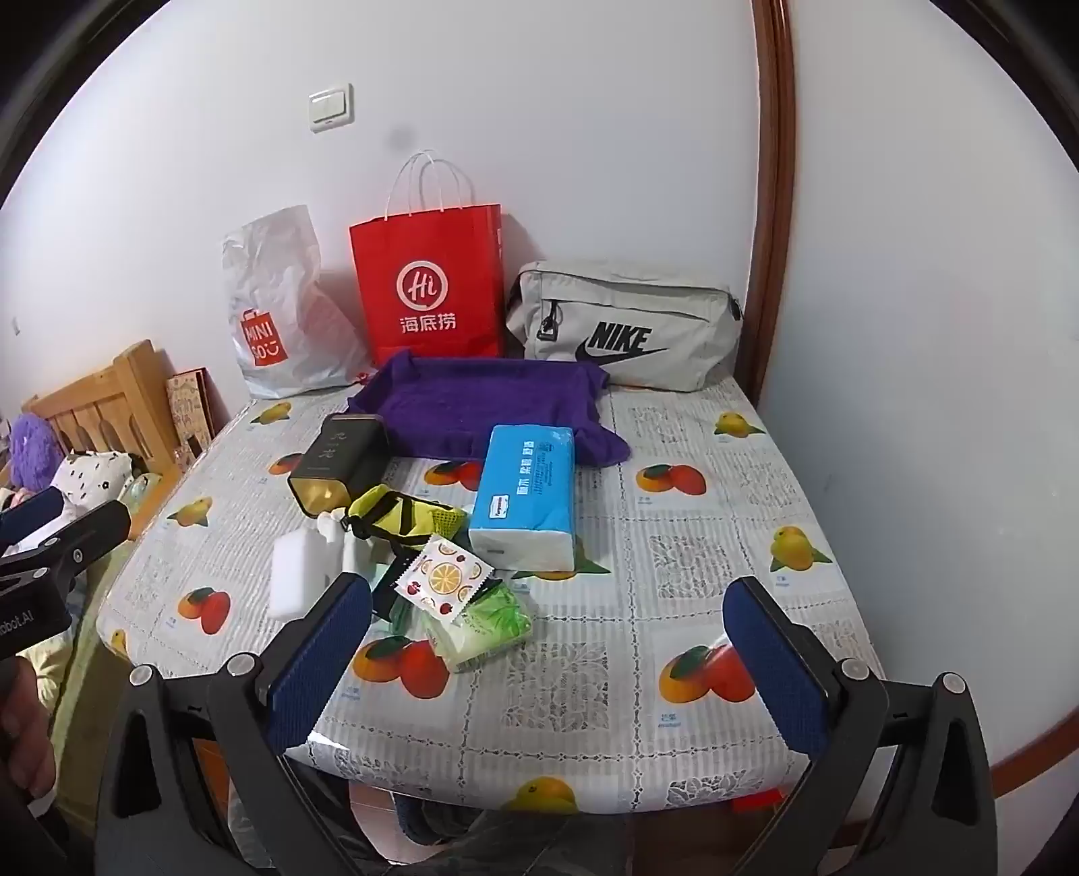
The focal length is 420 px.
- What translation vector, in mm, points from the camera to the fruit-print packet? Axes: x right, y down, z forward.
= -85, 95, 326
